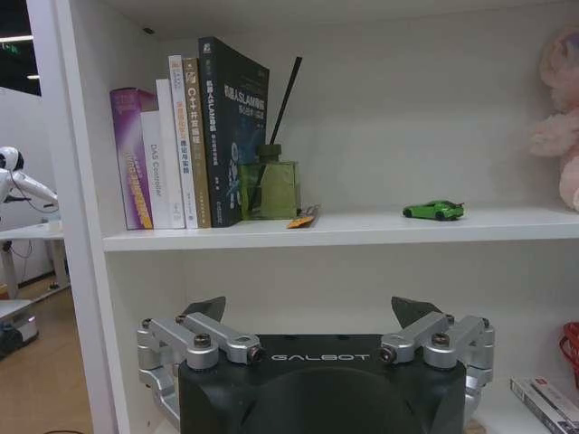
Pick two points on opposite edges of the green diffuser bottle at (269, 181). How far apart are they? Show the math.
Actual span ≈ 9.0 cm
Edge pixels: (241, 183), (298, 180)
Span in the image = √((298 - 241)² + (183 - 180)²) = 57 px
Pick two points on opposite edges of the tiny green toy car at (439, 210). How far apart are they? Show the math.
Actual span ≈ 7.8 cm
Edge pixels: (403, 210), (463, 210)
Span in the image = 463 - 403 = 60 px
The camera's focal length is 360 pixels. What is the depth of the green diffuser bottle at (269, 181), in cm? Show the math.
Depth = focal length × actual span / span in the image = 360 × 9.0 / 57 = 56.8 cm
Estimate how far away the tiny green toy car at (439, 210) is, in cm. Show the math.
Depth = focal length × actual span / span in the image = 360 × 7.8 / 60 = 46.8 cm
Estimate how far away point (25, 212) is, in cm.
367.4
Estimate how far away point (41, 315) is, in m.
3.00
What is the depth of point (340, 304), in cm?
70.2
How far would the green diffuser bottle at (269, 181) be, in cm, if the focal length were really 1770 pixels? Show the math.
Depth = focal length × actual span / span in the image = 1770 × 9.0 / 57 = 279.5 cm
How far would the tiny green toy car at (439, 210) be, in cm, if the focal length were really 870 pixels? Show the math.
Depth = focal length × actual span / span in the image = 870 × 7.8 / 60 = 113.1 cm
